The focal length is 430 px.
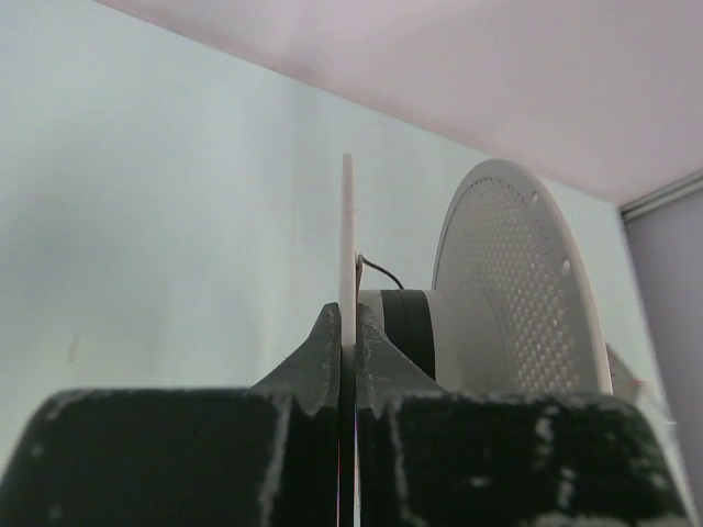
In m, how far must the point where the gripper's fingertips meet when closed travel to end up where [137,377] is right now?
0.308

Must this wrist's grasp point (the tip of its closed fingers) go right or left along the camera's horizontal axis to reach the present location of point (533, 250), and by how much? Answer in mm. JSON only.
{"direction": "right", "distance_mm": 62}

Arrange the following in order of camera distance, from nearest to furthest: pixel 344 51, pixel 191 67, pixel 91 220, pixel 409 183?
pixel 91 220, pixel 191 67, pixel 344 51, pixel 409 183

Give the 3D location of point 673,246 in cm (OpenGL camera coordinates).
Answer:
(61.2, 3.9, -81.6)

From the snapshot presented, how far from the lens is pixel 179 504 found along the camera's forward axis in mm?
30

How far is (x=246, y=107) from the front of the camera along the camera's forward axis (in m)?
0.529

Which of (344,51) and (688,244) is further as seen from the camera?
(688,244)

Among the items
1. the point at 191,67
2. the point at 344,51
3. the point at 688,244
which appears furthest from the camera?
the point at 688,244

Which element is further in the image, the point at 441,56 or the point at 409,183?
the point at 409,183

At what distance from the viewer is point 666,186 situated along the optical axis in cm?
81.7

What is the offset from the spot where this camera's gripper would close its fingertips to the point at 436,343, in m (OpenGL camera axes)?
(0.034, -0.012, -0.018)

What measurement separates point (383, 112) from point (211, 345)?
0.421 m

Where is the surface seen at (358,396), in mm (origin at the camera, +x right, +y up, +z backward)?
(1, -23, -76)

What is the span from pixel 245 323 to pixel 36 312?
17.7 centimetres

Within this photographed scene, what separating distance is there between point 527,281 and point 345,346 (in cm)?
7.4

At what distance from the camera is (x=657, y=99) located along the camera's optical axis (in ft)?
2.022

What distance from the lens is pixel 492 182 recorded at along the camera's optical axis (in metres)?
0.178

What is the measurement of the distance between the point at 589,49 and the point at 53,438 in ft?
2.192

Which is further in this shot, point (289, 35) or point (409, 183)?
point (409, 183)

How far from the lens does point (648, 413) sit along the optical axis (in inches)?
23.87

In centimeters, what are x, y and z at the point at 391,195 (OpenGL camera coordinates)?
(5.0, 9.7, -59.0)

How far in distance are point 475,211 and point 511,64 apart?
0.466 metres

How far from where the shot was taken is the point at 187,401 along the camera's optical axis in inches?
1.37

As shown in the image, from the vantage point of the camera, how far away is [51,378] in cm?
34.8

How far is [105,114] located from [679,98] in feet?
2.477

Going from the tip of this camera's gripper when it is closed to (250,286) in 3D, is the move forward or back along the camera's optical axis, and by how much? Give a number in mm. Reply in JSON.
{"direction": "forward", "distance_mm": 304}

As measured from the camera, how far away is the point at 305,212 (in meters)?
0.517
